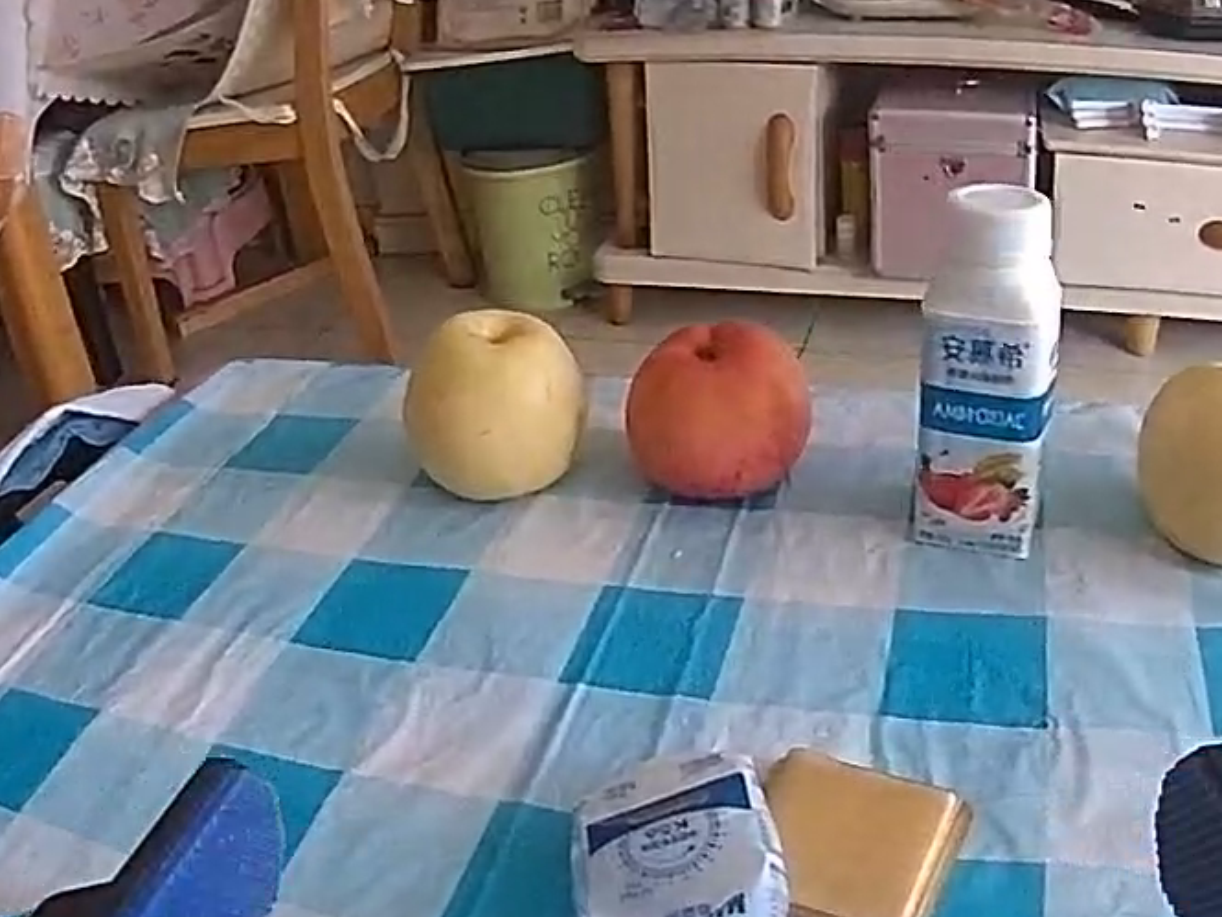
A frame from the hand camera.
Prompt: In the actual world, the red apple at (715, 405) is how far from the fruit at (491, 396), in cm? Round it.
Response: 9

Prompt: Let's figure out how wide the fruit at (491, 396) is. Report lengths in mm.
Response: 77

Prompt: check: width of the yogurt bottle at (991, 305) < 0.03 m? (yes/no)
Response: no

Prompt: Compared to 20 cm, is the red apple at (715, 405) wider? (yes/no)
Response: no

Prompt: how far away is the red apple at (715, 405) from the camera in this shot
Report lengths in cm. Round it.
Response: 45

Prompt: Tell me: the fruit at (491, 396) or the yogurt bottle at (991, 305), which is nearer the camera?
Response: yogurt bottle

